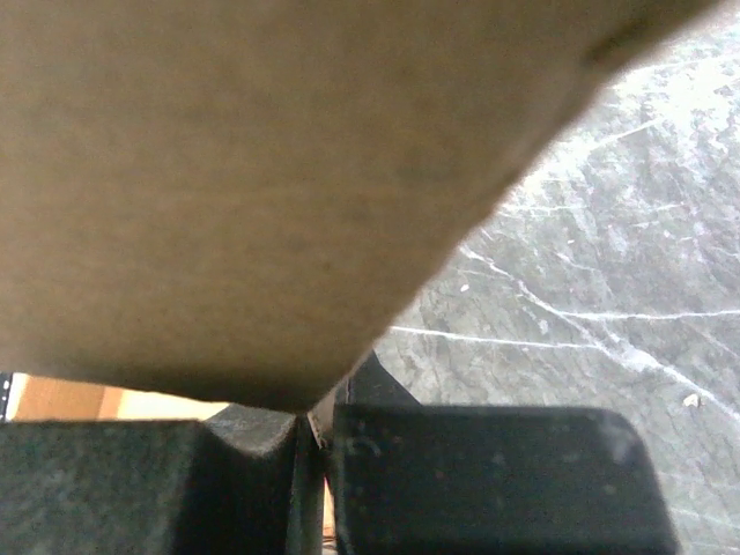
Depth of the spot at pixel (302, 383) from the viewer (cm)? Answer in JSON.
Answer: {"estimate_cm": 7.8}
am i right that the spot at pixel (208, 362) is further from camera than the spot at pixel (651, 337)
Answer in JSON.
Answer: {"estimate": false}
Please report the distance between the lens and the spot at pixel (486, 245). (Unit: cm) Answer in JSON.
Answer: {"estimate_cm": 34.3}
What's the camera depth reading for the spot at pixel (405, 501) (cm)? Answer in JSON.
Answer: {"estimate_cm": 3.0}
